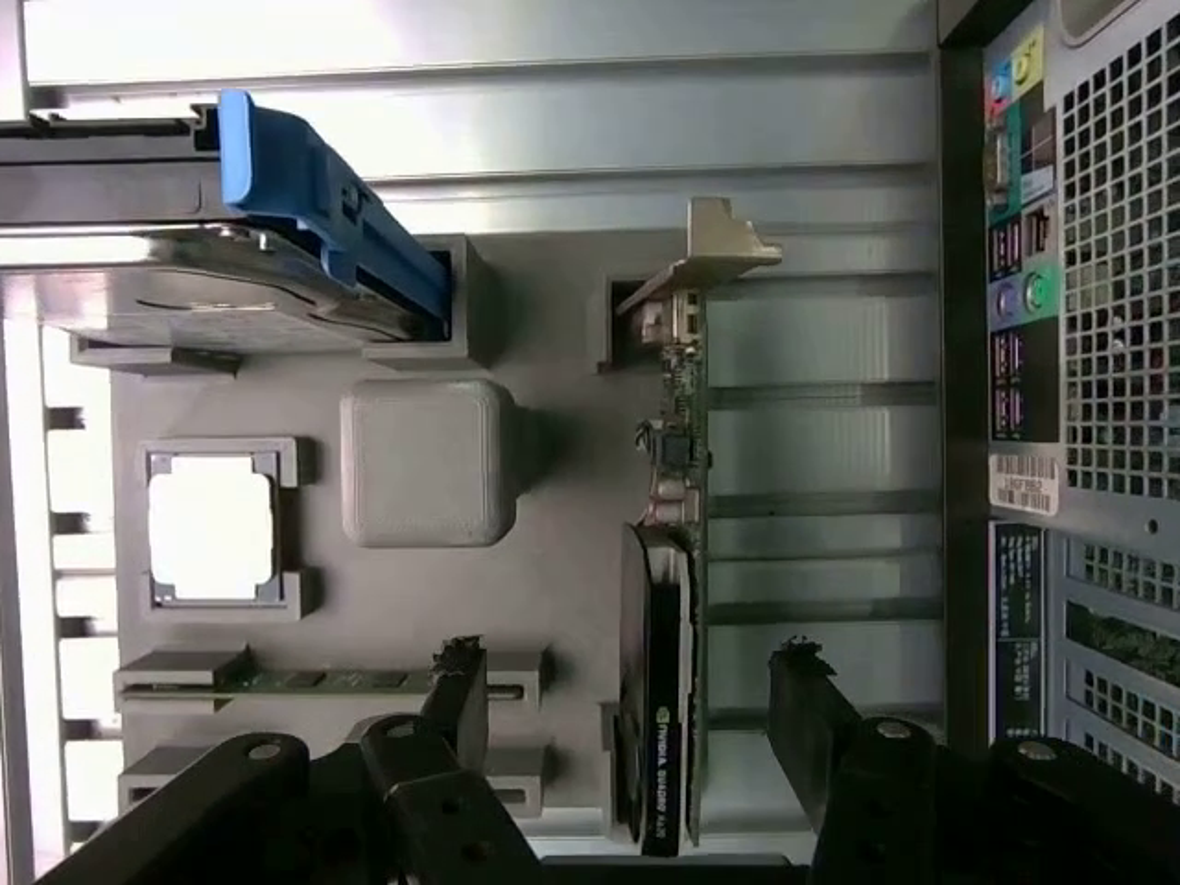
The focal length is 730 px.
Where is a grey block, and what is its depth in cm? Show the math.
Position in the image: (428, 461)
Edge pixels: (342, 462), (515, 462)
Apparent size = 515 - 342 = 173 px
Real size ≈ 2.9 cm
Distance from the camera = focal length · real size / apparent size = 730 · 2.9 / 173 = 12.2 cm
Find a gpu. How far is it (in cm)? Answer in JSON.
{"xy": [660, 692], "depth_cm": 18.8}
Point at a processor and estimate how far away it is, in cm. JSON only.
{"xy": [212, 526], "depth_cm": 25.0}
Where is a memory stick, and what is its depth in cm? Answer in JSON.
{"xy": [314, 679], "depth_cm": 25.3}
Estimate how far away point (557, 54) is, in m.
0.26
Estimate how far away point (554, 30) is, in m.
0.26
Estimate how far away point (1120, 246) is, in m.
0.18
